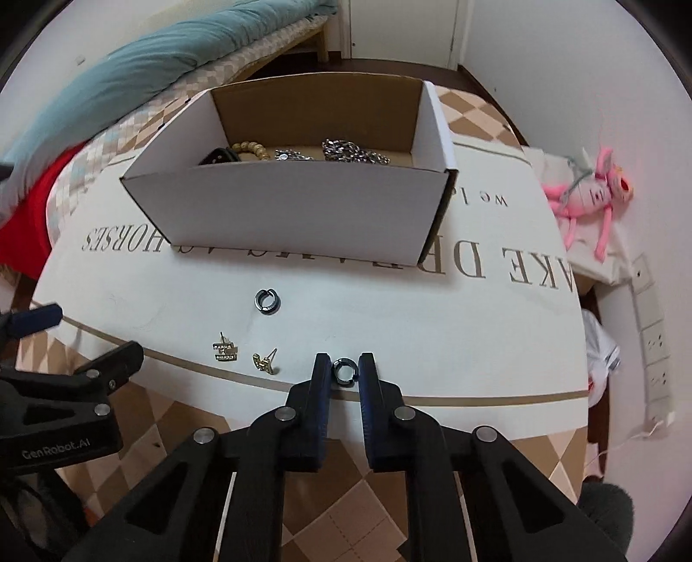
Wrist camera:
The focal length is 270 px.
I'm trying to tell which is farther from the camera, point (222, 253) or point (242, 433).
=> Point (222, 253).
I need the depth offset of point (276, 311) relative to point (439, 488), please. Roughly is fine.
=> Approx. 0.09 metres.
So how far away from us is point (342, 480) in this picture? Roughly is fine.
=> Approx. 0.10 metres.
camera to point (422, 394) distance pls
Roughly is fine.
=> Approx. 0.12 metres.
Less than 0.3 metres from the camera: is that where point (368, 217) is?
=> Yep.
How far are point (276, 311) and point (368, 217) from each other? Roughly is fine.
=> Approx. 0.07 metres.
